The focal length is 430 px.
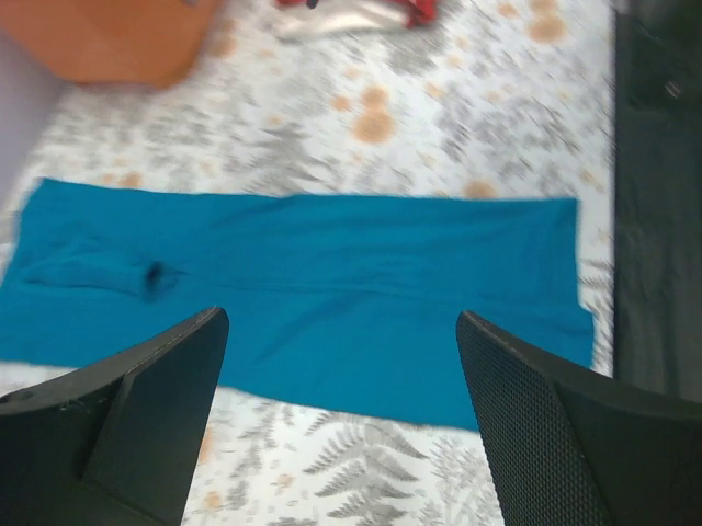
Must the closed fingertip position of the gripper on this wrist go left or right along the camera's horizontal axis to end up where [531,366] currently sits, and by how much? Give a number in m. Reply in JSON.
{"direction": "right", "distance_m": 0.042}

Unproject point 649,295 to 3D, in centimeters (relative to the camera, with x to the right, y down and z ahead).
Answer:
(25.0, 2.3, 34.6)

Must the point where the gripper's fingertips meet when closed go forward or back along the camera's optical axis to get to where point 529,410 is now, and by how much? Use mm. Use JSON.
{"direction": "back", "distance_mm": 59}

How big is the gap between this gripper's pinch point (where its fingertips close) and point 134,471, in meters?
0.079

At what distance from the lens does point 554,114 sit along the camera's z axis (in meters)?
0.429

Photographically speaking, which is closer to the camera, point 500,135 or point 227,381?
point 227,381

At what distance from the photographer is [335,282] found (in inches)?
16.11

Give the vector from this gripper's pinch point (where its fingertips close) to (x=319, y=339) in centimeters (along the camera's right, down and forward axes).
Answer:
(-1.9, 4.8, 24.3)

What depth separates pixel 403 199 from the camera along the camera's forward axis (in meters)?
0.428

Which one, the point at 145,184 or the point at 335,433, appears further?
the point at 145,184

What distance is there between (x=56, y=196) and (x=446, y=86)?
1.613 ft

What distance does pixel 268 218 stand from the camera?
45.2cm

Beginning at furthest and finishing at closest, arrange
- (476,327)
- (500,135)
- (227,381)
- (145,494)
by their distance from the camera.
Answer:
(500,135)
(227,381)
(476,327)
(145,494)

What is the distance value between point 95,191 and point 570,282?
533 mm

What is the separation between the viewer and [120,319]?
43.8 centimetres

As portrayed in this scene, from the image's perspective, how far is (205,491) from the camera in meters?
0.366

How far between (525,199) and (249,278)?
0.276m

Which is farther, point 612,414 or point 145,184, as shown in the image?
point 145,184

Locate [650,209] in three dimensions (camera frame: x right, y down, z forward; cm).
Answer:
(27.0, -5.0, 37.2)

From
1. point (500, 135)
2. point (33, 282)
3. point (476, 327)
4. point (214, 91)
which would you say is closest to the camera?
point (476, 327)

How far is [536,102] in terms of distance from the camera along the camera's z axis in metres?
0.438

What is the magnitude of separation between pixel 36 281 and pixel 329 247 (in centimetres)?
33.1

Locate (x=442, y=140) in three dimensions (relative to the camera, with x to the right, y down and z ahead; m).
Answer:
(0.104, -0.131, 0.446)

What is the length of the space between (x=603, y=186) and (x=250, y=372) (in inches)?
14.36

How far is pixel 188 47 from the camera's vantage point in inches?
21.51

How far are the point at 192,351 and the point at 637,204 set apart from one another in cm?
40.5

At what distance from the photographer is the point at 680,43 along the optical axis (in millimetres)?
418
